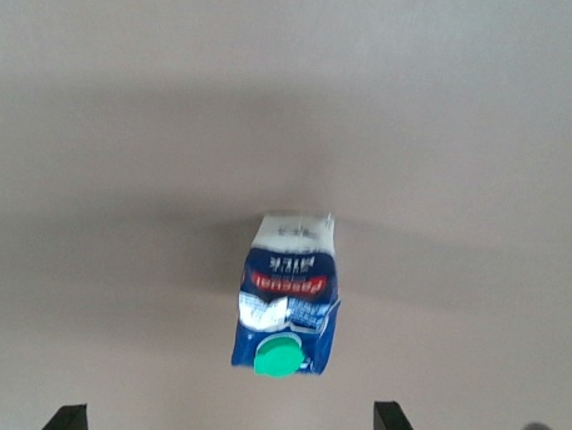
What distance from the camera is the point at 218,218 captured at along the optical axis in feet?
1.685

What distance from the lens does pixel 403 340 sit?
0.544m

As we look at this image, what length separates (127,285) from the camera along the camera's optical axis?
54.6cm

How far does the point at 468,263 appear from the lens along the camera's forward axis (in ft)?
1.675

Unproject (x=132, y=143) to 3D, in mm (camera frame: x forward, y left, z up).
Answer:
(494, 159, 73)

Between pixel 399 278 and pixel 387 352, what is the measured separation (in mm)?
93

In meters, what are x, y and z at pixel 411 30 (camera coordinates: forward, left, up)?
(0.446, -0.112, 0.165)

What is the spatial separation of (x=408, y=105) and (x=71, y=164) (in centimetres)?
34.9

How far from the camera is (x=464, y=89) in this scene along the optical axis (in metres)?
0.458

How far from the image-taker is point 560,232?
49.4 centimetres

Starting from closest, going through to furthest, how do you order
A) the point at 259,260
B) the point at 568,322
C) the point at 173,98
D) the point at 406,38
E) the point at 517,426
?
the point at 259,260 < the point at 406,38 < the point at 173,98 < the point at 568,322 < the point at 517,426

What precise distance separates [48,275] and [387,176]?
39.8cm

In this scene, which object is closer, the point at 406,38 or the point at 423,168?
the point at 406,38

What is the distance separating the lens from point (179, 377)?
58.1cm

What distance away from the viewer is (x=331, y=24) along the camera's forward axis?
449 millimetres

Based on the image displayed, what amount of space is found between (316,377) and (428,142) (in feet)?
0.970

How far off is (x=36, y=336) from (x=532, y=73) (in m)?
0.612

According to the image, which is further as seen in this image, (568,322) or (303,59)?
(568,322)

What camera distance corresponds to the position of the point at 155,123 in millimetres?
487

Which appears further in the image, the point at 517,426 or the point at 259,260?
the point at 517,426

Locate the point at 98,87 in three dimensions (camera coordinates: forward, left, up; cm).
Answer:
(47.9, 18.8, 12.7)

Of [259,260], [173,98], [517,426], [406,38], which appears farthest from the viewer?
[517,426]

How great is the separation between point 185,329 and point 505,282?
355mm
